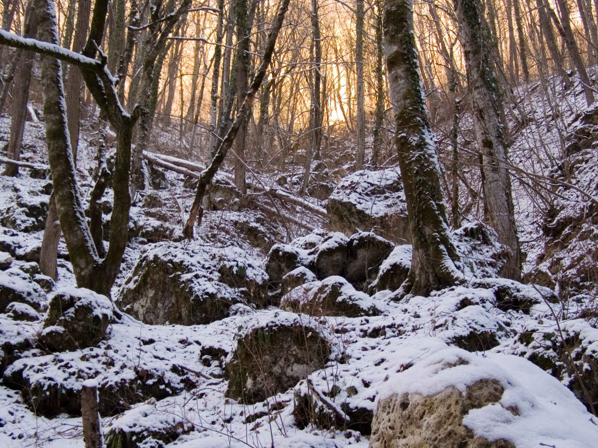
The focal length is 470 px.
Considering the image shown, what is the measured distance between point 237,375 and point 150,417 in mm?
895

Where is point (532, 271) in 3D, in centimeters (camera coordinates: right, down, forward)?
(397, 82, 814)

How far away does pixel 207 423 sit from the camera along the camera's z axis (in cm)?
396

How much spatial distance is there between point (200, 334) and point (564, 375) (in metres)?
4.14

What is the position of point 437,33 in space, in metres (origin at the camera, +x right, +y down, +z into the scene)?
(2.83, -3.91, 9.72)

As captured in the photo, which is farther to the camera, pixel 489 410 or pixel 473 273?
pixel 473 273

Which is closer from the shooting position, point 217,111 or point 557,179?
point 557,179

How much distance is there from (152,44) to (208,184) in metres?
2.53

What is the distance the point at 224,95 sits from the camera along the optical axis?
1292 cm

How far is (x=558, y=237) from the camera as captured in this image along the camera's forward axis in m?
9.09

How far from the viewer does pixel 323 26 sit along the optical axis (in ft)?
71.1

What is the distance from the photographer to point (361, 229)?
29.7ft

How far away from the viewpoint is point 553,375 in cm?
344

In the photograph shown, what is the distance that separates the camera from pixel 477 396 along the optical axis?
5.53 ft

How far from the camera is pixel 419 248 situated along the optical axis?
211 inches

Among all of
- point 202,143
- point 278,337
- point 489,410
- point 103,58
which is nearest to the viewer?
point 489,410

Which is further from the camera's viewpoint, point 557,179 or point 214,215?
point 214,215

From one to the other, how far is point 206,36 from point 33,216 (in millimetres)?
16980

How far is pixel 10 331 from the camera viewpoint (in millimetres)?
4999

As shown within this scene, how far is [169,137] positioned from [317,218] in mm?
16909

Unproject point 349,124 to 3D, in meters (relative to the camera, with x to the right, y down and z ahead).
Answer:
(2.89, -5.80, 27.28)

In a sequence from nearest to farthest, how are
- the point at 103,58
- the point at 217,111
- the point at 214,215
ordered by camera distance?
the point at 103,58
the point at 214,215
the point at 217,111

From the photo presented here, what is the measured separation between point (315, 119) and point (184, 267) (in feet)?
40.2
